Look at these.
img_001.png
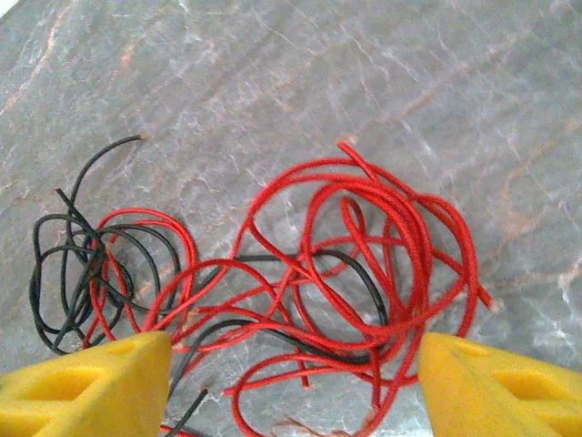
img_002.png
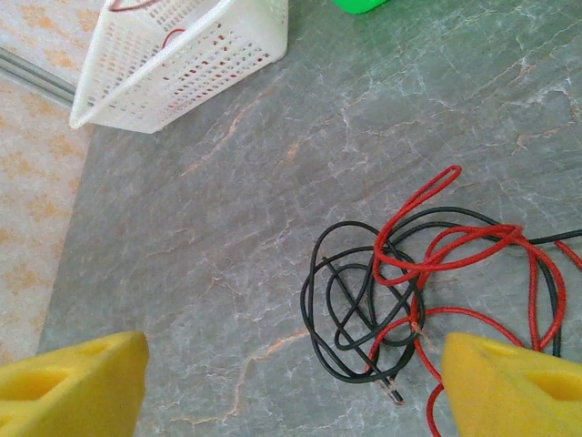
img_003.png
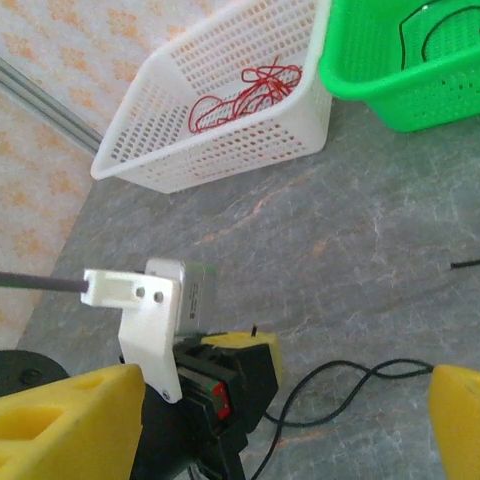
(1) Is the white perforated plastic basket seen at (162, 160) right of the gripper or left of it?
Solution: Relative to my fingers, the white perforated plastic basket seen at (162, 160) is on my left.
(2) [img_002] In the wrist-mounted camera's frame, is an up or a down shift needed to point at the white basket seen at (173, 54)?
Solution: To be aimed dead at the white basket seen at (173, 54), I should move in my camera view up.
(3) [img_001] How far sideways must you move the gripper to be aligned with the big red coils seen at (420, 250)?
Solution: Taken left-right from the claw, the big red coils seen at (420, 250) is located 5 cm to the right.
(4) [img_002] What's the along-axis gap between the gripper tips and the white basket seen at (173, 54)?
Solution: The along-axis distance from the fingertips to the white basket seen at (173, 54) works out to 31 cm.
